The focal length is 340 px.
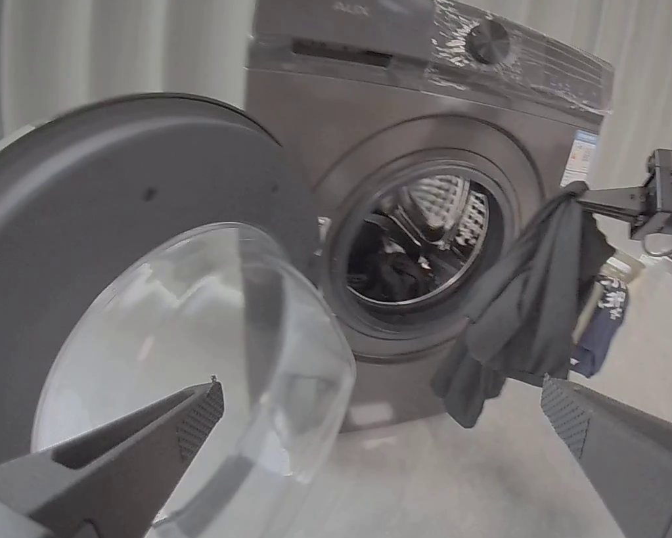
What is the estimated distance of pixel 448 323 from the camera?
624 mm

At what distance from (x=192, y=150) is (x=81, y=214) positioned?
7.5 cm

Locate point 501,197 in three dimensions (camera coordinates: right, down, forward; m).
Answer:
(0.264, -0.110, 0.494)

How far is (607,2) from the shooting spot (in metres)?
0.771

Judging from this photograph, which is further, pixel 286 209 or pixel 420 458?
pixel 420 458

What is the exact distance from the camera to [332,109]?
0.375 meters

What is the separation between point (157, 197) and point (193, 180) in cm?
2.8

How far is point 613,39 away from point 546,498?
1.557m

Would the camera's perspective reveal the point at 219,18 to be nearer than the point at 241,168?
No

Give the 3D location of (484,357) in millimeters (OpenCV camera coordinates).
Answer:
(169, 106, 371)

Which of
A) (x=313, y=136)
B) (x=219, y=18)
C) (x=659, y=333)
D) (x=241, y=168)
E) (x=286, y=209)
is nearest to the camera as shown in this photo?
(x=241, y=168)

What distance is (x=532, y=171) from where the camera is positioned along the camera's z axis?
1.583ft

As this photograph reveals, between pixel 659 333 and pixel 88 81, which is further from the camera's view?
pixel 659 333

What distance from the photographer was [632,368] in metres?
0.942

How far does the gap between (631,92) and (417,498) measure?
1697mm

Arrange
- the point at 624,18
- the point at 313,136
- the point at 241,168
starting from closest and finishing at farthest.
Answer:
the point at 241,168
the point at 313,136
the point at 624,18

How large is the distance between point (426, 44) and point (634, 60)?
1409 millimetres

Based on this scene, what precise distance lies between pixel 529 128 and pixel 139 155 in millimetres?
503

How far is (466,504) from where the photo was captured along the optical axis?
2.021 feet

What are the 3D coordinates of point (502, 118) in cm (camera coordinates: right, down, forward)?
(23.6, -21.1, 41.6)

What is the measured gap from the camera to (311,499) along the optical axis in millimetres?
622

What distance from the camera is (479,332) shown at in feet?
1.208

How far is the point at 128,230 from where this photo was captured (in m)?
0.166
